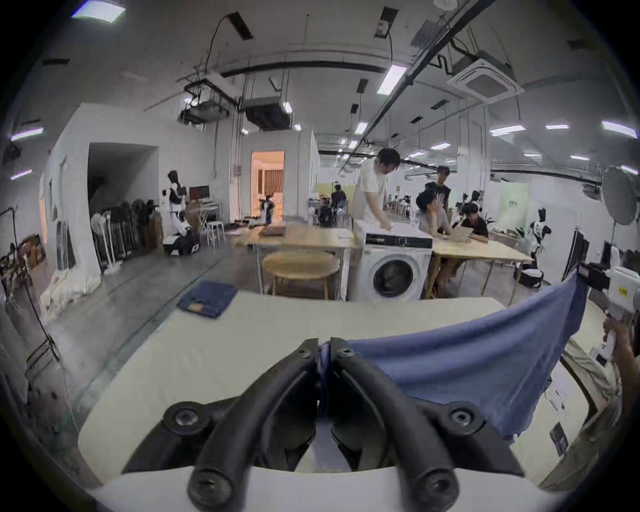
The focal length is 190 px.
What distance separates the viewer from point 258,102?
3625 mm

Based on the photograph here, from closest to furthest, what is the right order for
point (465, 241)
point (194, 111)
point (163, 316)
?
point (163, 316)
point (465, 241)
point (194, 111)

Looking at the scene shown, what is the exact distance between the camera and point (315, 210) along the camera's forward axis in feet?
8.908

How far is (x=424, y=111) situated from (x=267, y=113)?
6.738 m

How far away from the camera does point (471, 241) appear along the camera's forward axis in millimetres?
1803

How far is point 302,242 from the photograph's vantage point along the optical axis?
1.437 metres

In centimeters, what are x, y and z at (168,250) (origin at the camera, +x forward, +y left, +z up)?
(273.9, 275.8, 10.9)

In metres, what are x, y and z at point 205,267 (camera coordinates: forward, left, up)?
(2.589, 1.764, -0.165)

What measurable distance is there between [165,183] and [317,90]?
20.086ft

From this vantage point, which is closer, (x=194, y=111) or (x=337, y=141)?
(x=194, y=111)

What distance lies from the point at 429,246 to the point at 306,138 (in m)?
5.565

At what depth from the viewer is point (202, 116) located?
3.666 meters

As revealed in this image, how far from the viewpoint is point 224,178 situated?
16.403ft

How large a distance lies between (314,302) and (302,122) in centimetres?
924.6

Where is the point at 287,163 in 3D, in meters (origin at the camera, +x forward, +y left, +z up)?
(5.567, 1.051, 2.995)

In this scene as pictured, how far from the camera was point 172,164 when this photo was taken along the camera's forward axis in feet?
11.113

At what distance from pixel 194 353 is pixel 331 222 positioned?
2391mm

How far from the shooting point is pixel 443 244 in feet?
5.140

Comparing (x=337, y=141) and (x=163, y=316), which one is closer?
(x=163, y=316)

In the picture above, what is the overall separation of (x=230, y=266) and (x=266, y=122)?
4.387 metres

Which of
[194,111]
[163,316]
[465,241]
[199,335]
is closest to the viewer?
[199,335]

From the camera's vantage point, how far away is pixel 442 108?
5130 mm

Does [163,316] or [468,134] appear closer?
[163,316]
